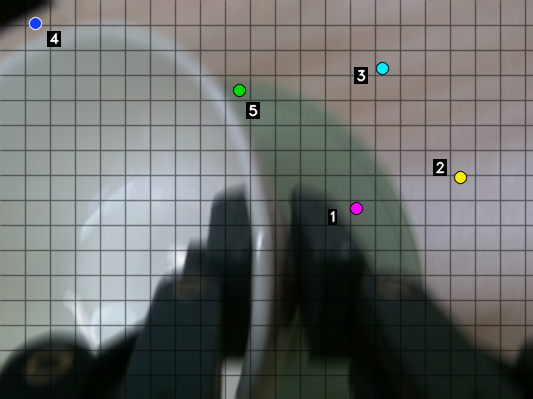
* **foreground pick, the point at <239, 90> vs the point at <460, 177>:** the point at <460, 177>
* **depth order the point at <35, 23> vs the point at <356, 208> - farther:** the point at <35, 23>
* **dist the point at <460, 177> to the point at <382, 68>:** 45 mm
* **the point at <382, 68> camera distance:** 136 mm
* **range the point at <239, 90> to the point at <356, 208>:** 64 mm
